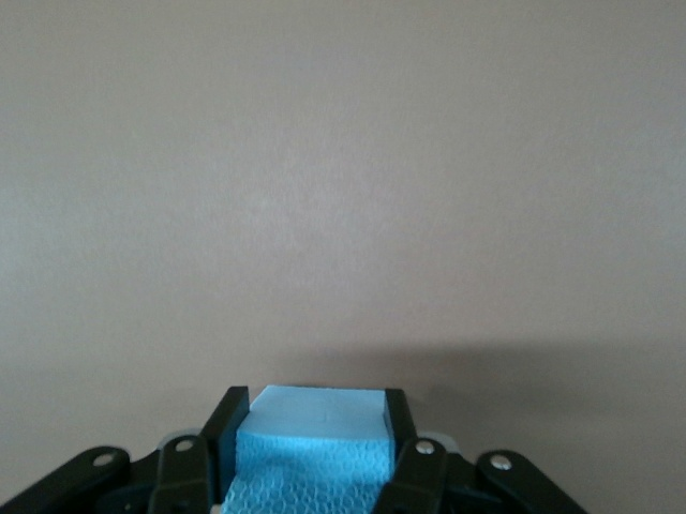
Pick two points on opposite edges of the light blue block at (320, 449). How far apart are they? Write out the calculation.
Real size ≈ 4.7 cm
Opposite edges: (237, 449), (392, 449)
Size in pixels = 392 - 237 = 155 px
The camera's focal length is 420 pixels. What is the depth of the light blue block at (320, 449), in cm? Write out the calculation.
Depth = focal length × real size / size in pixels = 420 × 4.7 / 155 = 12.7 cm
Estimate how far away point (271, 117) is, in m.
0.208
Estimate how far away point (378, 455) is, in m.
0.121
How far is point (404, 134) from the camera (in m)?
0.201
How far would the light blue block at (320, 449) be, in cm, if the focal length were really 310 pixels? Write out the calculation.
Depth = focal length × real size / size in pixels = 310 × 4.7 / 155 = 9.4 cm
